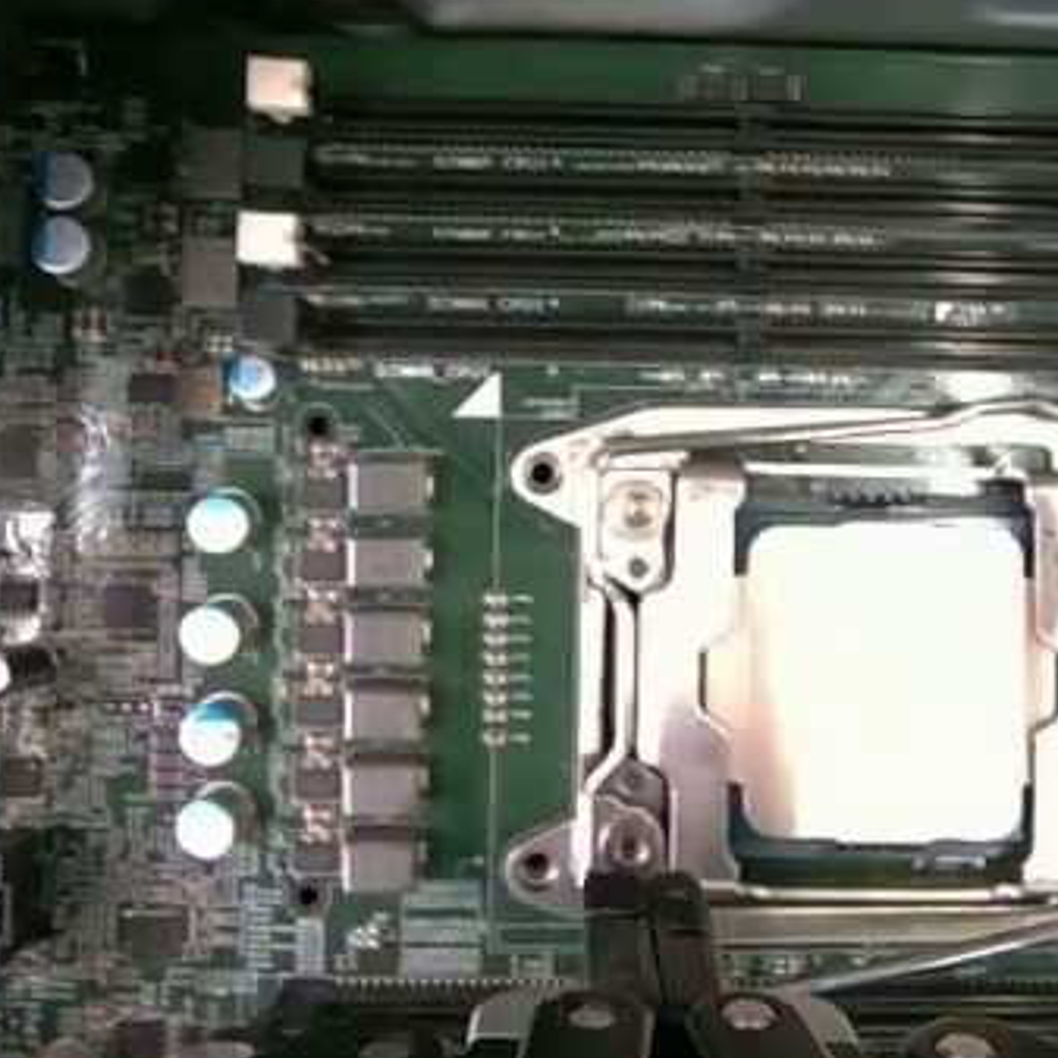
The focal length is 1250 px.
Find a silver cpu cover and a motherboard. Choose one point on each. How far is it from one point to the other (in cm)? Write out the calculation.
Silver cpu cover: pixel (877, 629), depth ≈ 17.0 cm
Motherboard: pixel (946, 503), depth ≈ 17.4 cm
Difference across the image ≈ 2.0 cm
Depth difference = 17.4 - 17.0 = 0.4 cm
Total distance = sqrt(difference across the image^2 + depth difference^2) = sqrt(2.0^2 + 0.4^2) = 2.0 cm
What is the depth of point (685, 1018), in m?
0.111
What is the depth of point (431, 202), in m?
0.176
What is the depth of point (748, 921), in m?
0.174
